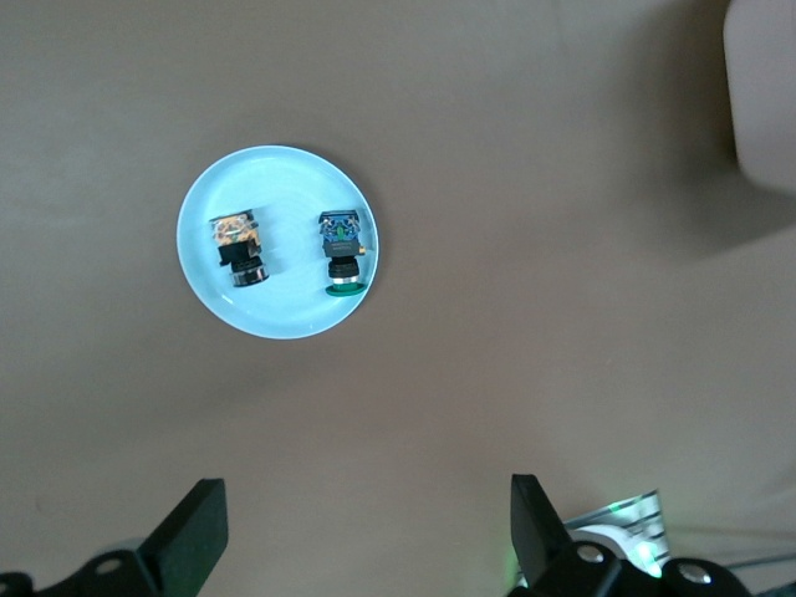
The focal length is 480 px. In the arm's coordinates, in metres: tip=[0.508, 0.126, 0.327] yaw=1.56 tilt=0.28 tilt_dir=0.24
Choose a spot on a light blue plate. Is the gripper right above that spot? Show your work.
Light blue plate: pixel (289, 185)
Spot straight below the gripper: (366, 249)
Error right in the image ~ -0.069 m
Error up in the image ~ 0.062 m
Image right, in the arm's axes = (cos(yaw), sin(yaw)) = (cos(1.56), sin(1.56)) = (0.011, 1.000)
Image up, in the arm's axes = (-sin(yaw), cos(yaw)) = (-1.000, 0.011)
Move = error right * image right + error up * image up = -0.069 * (0.011, 1.000) + 0.062 * (-1.000, 0.011) = (-0.063, -0.068) m
Goal = tip + move = (0.508, 0.126) + (-0.063, -0.068) = (0.445, 0.058) m
Distance to move = sqrt((-0.063)**2 + (-0.068)**2) = 0.093 m
Lined up (within 0.02 m)? 0.093 >= 0.02, so no
